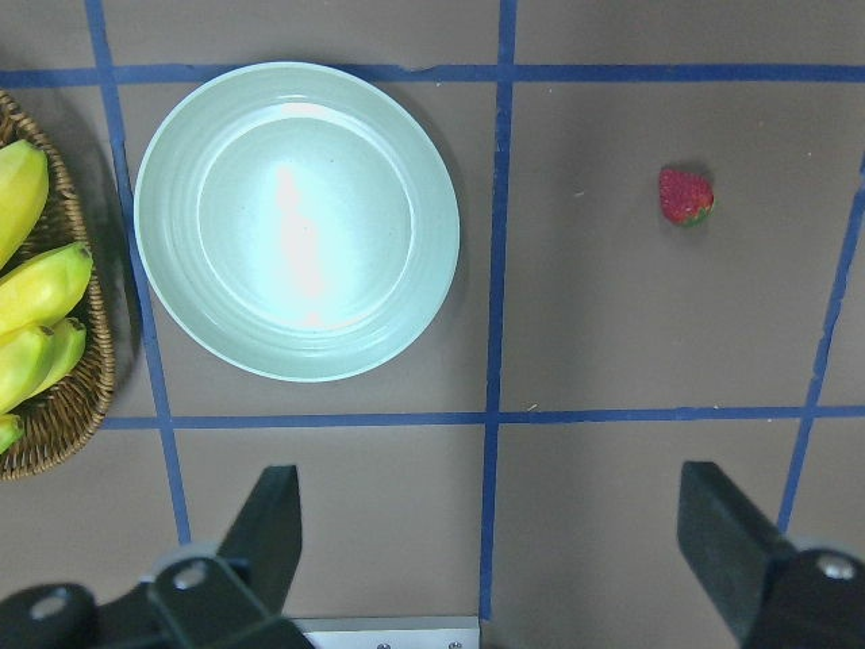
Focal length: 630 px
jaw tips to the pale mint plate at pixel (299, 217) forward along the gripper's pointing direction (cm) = 26
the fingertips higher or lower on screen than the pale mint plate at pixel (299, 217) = lower
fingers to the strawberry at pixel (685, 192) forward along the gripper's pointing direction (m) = 0.25
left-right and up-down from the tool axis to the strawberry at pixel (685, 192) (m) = right 0.13 / up 0.07
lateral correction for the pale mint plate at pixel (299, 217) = left
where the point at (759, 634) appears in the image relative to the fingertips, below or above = below
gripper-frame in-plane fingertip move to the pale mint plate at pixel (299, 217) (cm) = left 11 / up 5
